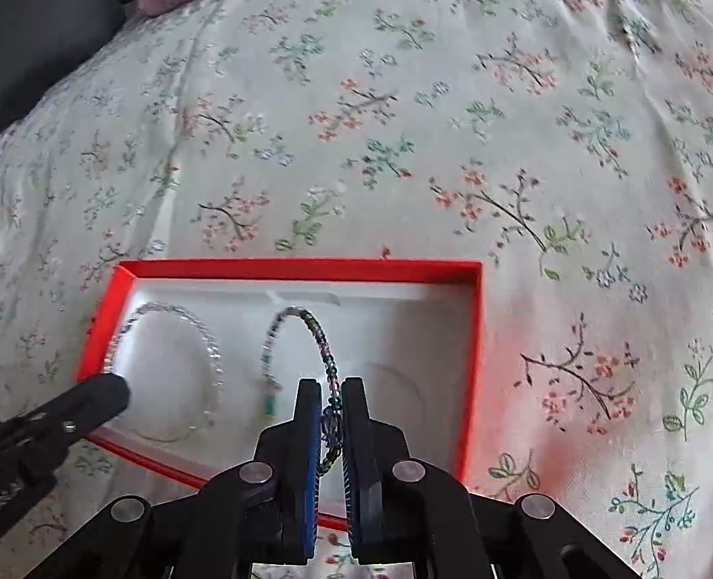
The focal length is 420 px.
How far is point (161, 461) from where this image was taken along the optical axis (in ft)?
0.500

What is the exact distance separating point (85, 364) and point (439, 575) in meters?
0.188

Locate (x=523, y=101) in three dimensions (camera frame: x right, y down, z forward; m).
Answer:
(0.103, -0.113, 0.221)

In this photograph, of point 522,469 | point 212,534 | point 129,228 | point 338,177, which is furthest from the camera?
point 129,228

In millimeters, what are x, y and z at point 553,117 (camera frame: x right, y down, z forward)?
(117, -100, 211)

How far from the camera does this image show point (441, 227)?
0.205m

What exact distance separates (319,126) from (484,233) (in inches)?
5.21

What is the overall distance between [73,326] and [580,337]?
31.8 centimetres

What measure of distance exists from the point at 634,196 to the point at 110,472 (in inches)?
12.91

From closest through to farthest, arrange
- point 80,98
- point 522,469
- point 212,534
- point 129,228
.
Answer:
point 212,534 < point 522,469 < point 129,228 < point 80,98

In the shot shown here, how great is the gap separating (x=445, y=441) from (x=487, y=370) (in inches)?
2.05

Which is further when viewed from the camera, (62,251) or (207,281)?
(62,251)

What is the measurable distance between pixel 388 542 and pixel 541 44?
0.960 ft

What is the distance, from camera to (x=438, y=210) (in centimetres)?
20.9

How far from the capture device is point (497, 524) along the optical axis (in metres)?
0.068

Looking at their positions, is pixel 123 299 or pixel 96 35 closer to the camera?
pixel 123 299

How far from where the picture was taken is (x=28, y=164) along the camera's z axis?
40.8 centimetres

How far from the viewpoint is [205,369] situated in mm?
171

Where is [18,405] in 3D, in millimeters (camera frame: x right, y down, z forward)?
(-266, 94, 241)

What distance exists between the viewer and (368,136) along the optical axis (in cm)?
24.3

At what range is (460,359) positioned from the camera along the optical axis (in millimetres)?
140

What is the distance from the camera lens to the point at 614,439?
0.138m

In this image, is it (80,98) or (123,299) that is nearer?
(123,299)
